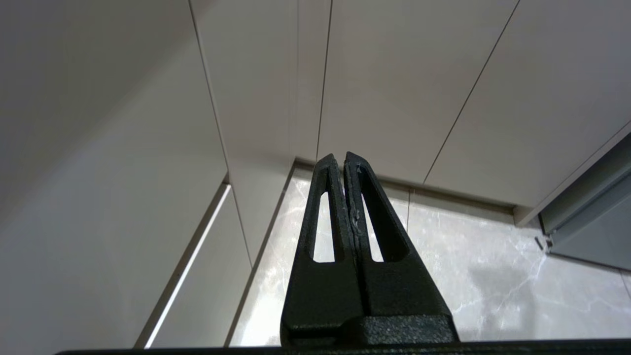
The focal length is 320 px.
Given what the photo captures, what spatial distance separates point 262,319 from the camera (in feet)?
2.658

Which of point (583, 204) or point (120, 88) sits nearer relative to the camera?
point (120, 88)

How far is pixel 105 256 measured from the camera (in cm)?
25.5

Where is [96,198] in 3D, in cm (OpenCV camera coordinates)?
(-15.8, 1.2, 23.1)

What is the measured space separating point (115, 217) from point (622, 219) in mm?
1067

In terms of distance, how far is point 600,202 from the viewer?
2.538 ft

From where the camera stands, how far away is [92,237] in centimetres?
23.6

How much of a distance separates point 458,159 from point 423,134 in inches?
5.10

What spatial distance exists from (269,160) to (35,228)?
1.672ft

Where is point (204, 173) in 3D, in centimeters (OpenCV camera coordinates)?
(-13.5, -1.0, 39.7)

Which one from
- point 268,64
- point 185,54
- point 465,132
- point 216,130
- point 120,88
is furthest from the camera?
point 465,132

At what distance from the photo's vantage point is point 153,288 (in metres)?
0.341

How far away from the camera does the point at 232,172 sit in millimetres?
487

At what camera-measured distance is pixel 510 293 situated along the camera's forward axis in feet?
2.838

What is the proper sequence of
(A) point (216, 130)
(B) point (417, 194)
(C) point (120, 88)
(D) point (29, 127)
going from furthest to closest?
(B) point (417, 194), (A) point (216, 130), (C) point (120, 88), (D) point (29, 127)

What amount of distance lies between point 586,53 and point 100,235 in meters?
0.786

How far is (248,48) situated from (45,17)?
0.927 ft

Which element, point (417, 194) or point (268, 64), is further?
point (417, 194)

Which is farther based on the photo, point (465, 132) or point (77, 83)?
point (465, 132)

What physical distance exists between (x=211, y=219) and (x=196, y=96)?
190mm

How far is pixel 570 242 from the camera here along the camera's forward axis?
89.3 cm

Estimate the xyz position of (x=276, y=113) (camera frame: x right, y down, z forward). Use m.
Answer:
(-0.074, -0.137, 0.643)

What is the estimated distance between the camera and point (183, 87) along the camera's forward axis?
0.994 feet
